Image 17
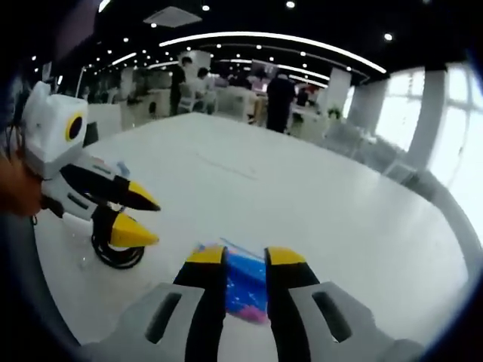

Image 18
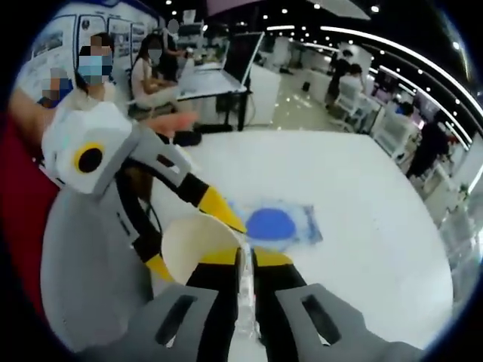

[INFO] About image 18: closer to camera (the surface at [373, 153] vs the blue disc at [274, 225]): blue disc at [274, 225]
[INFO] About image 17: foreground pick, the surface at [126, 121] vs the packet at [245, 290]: packet at [245, 290]
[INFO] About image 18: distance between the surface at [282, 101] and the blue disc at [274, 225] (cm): 346.4
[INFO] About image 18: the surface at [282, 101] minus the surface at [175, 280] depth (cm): 308.8
